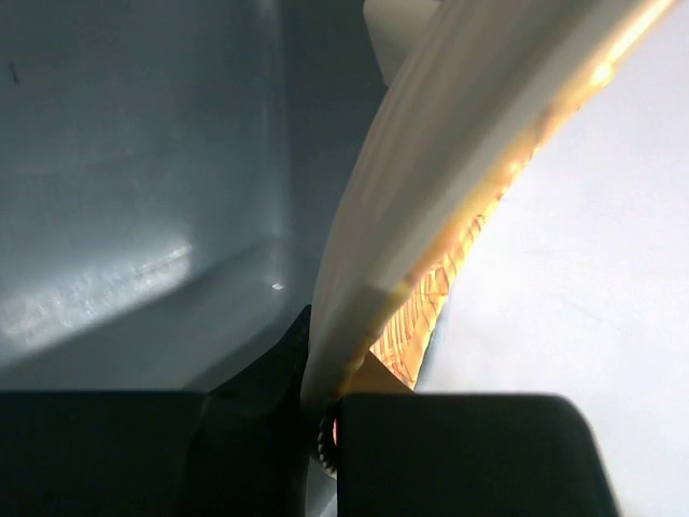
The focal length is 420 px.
[request] how far is it the spot at pixel (390, 296) to the spot at pixel (661, 193)
[a] 9.1 centimeters
[b] 58.5 centimeters
[c] 31.4 centimeters
[d] 16.9 centimeters
[reply] b
[request] how far is it the spot at pixel (683, 279) to the spot at pixel (219, 442)
[a] 126.9 centimeters
[b] 65.9 centimeters
[reply] b
[request] how far is it the spot at pixel (271, 17) to the spot at pixel (56, 352)
[a] 24.5 centimeters
[b] 35.8 centimeters
[reply] a
[request] Need to know if the spot at pixel (390, 296) is further from the camera than the spot at pixel (271, 17).
[a] Yes
[b] No
[reply] b
[request] Quick one: depth of the spot at pixel (661, 193)?
[a] 50.8 centimeters
[b] 32.5 centimeters
[reply] a
[request] If you measured from the camera, would the spot at pixel (431, 177) or the spot at pixel (56, 352) be closer?
[a] the spot at pixel (431, 177)
[b] the spot at pixel (56, 352)
[reply] a
